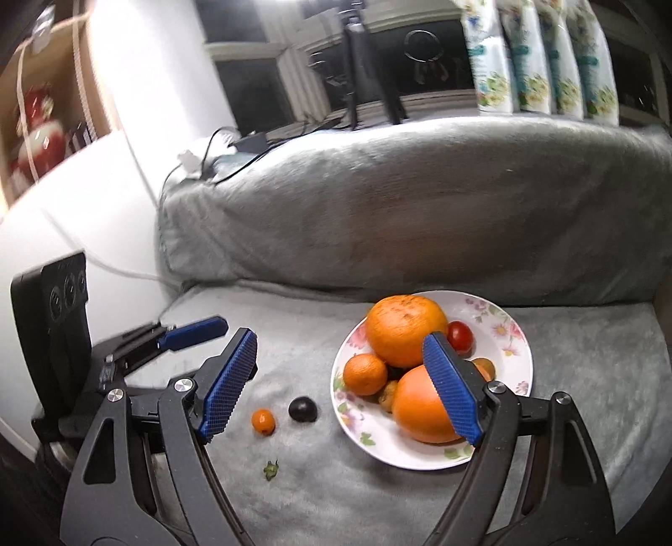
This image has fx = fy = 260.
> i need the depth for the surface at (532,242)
That's 192 millimeters.
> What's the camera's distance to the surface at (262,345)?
Roughly 314 millimeters from the viewpoint.
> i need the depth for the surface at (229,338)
Its depth is about 343 millimeters.
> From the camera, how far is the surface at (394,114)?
Maybe 268 millimeters.
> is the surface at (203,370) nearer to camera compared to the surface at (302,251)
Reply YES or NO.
YES
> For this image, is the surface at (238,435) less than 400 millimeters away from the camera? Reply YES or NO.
YES
